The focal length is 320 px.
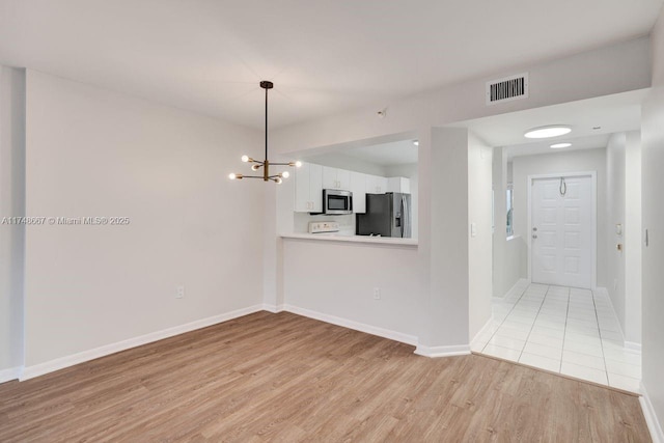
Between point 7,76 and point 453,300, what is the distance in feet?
14.0

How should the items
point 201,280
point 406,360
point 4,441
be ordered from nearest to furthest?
point 4,441 < point 406,360 < point 201,280

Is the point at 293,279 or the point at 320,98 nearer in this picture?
the point at 320,98

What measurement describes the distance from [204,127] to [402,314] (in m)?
3.09

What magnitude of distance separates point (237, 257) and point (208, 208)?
0.75m

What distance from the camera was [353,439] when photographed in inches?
75.0

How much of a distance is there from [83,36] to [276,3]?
138cm

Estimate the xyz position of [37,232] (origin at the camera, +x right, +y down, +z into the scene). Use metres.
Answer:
(-2.43, 0.09, 2.65)

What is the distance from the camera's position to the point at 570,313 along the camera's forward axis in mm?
4285

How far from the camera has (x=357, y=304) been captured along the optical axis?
3.72 metres

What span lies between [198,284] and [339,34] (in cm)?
302

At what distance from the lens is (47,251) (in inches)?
106

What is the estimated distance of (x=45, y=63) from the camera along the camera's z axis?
251 cm

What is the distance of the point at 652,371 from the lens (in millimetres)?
2062

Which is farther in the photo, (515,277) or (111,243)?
(515,277)

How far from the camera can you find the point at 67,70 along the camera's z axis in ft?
8.58

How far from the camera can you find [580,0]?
1.76m

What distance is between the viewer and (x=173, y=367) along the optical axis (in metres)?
2.79

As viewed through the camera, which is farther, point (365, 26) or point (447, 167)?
point (447, 167)

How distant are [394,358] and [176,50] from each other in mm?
3095

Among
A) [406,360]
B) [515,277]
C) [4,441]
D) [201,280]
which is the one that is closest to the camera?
[4,441]

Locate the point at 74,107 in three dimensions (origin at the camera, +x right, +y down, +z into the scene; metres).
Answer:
(-2.27, -1.00, 2.82)

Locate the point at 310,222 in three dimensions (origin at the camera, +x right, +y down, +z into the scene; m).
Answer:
(-0.35, 0.02, 5.22)
